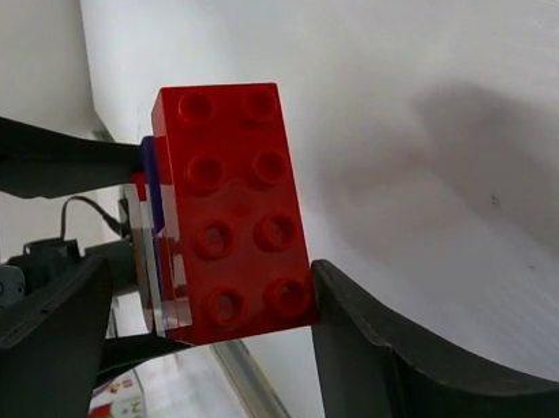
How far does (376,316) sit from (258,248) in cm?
3.8

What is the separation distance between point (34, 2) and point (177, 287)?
68.6 centimetres

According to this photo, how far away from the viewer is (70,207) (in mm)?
827

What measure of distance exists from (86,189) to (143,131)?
0.301 m

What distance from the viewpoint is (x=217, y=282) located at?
12.4cm

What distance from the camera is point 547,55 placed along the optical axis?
0.128 meters

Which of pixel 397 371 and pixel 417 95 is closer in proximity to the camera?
pixel 397 371

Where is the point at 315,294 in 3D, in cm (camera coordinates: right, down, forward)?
(0.8, 2.1, 13.0)

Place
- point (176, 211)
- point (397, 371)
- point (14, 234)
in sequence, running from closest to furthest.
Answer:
point (397, 371) < point (176, 211) < point (14, 234)

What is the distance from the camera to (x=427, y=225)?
0.581ft

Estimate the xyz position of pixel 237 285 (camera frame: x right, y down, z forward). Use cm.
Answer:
(-1.0, 1.8, 12.6)

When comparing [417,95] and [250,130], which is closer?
[250,130]

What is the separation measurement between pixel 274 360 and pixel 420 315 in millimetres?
153

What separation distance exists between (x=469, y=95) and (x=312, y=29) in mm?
83

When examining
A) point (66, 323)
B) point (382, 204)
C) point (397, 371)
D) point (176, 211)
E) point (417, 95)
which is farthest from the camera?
point (382, 204)

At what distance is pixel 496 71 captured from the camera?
14.1 cm

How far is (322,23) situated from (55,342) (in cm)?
15.5

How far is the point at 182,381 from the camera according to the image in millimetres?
570

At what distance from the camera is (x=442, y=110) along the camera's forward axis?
16.0cm

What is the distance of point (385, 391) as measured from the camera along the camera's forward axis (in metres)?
0.076

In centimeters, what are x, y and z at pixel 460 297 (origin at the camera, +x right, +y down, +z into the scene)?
(5.5, 2.7, 17.0)

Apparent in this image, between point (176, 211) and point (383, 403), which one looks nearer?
point (383, 403)

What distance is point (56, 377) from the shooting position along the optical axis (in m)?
0.100
